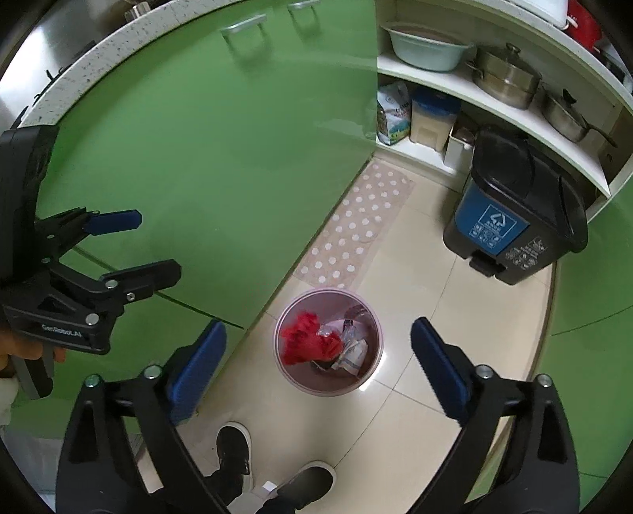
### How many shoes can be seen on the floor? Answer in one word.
Two

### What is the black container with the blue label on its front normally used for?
It is normally used for holding rubbish or recycling.

### Tell me how far it is between the tiled floor @ [427, 301] and the green cabinet @ [206, 165]. Use centimetres. Number only.
70.7

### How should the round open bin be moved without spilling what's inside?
Hold it firmly by the rim and keep it upright.

